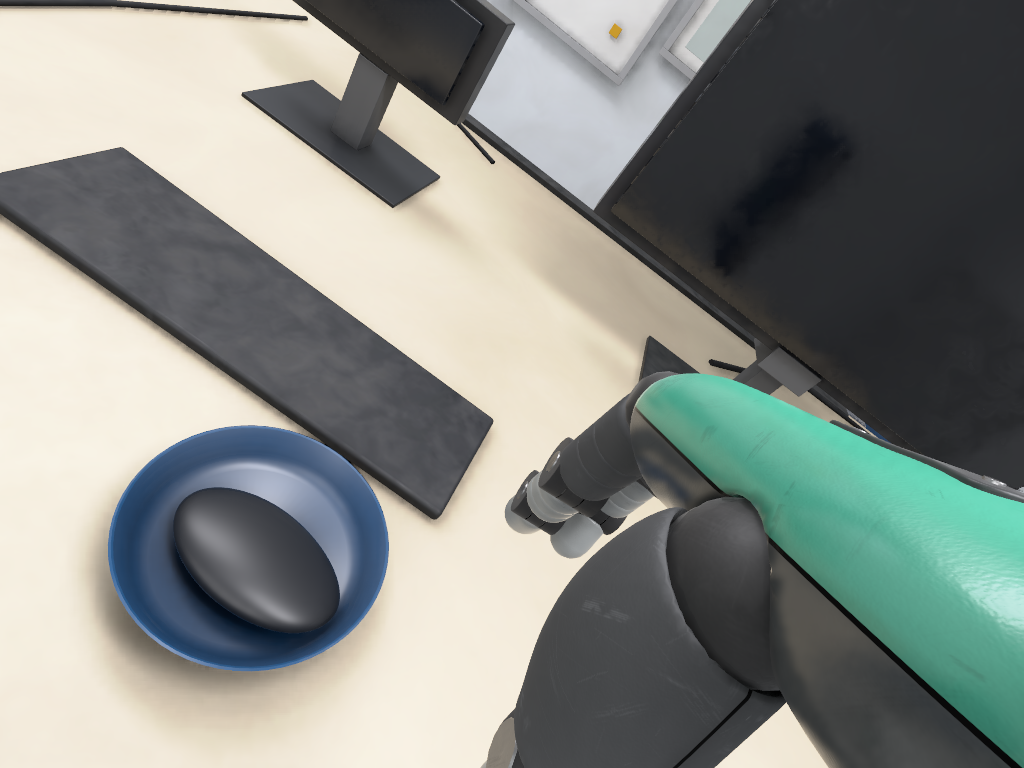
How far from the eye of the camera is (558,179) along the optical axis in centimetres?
299.0

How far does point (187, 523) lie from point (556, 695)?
0.459 meters

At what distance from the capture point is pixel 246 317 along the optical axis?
2.161ft

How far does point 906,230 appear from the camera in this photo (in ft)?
2.707

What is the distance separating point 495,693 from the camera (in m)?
0.552

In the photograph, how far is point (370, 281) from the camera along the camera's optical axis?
85.4 cm

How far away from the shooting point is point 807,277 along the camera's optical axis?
35.36 inches

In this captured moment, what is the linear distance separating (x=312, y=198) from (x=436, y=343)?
0.321 meters

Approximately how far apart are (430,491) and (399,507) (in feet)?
0.126

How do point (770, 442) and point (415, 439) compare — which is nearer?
point (770, 442)

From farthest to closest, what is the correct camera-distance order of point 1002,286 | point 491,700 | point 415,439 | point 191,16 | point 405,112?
1. point 405,112
2. point 191,16
3. point 1002,286
4. point 415,439
5. point 491,700

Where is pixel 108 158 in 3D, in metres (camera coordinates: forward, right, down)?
(0.701, -0.498, -0.279)

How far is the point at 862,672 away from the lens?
0.066m

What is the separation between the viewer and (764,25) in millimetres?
746

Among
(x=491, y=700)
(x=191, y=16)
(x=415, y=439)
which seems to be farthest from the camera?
(x=191, y=16)

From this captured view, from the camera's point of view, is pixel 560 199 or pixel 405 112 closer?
pixel 405 112

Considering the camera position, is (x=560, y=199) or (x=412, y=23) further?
(x=560, y=199)

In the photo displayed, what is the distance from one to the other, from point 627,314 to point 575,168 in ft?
6.301

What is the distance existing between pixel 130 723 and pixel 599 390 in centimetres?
77.5

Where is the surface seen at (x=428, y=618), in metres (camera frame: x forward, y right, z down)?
(0.564, -0.083, 0.233)

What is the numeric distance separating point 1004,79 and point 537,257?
0.762 metres

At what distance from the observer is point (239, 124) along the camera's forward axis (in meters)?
0.931

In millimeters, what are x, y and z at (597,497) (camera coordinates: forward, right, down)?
(193, 29, 39)
